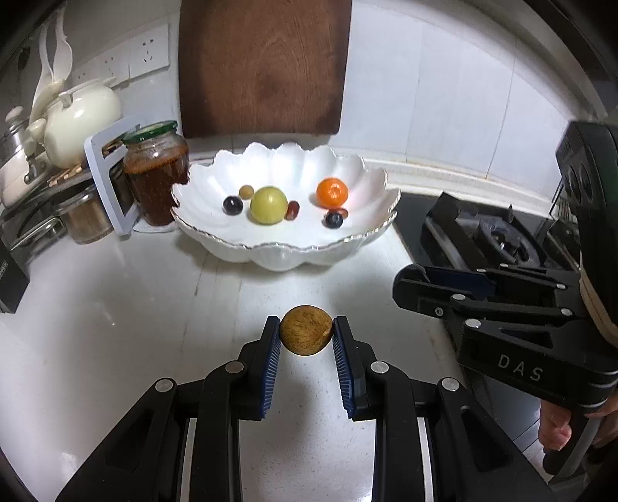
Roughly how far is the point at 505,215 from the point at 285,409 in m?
0.44

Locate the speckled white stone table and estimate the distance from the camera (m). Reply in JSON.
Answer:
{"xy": [116, 309], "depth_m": 0.204}

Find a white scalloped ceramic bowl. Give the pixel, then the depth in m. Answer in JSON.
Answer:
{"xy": [286, 255], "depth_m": 0.194}

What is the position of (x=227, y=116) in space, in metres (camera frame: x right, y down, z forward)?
(-0.127, -0.237, 0.317)

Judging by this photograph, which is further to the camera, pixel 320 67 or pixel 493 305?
pixel 320 67

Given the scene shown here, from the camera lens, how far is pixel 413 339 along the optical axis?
20.4 cm

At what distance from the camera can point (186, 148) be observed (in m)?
0.28

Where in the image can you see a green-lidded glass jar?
(157, 174)

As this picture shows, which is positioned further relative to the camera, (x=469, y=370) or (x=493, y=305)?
(x=469, y=370)

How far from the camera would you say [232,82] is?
27.7 centimetres

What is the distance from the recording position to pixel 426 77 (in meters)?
0.30

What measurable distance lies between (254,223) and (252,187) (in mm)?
76

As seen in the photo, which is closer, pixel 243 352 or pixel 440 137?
pixel 243 352

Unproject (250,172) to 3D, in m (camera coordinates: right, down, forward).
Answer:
(-0.092, -0.148, 0.367)

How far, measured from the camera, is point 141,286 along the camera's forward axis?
0.759ft

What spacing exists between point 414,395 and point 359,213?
0.28m

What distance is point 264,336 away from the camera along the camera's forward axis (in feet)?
0.33

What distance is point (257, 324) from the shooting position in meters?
0.21

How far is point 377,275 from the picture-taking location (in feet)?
0.86

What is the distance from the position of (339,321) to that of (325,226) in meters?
0.21
